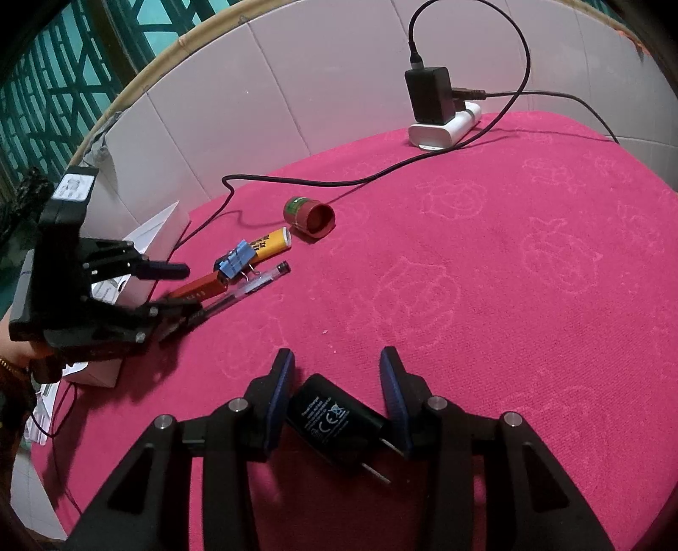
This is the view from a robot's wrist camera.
Input: To stop the black charger from being pushed sideways into the black cap near [284, 267], which side of the black charger should a stopper go on, left or right, as the camera sees it?
(A) right (B) left
Output: B
Input: To correct an aim that landed on the black cap near [284, 267] when the black charger was the target, which way in the image should it move, left or right?
(A) right (B) left
Output: A
Input: Which side of the image, right or left, is farther from the blue binder clip?
(A) right (B) left
Output: A
Input: If an editor dragged the two together until they overlapped, respecting occlusion by depth, which of the dark red jar or the black plug adapter would get covered?
(A) the black plug adapter (B) the dark red jar
Output: B
Input: Reading the image line by line, starting at the top like a page of text, which of the black plug adapter or the black cap near [284, 267] comes earlier?
(A) the black cap (B) the black plug adapter
Output: A
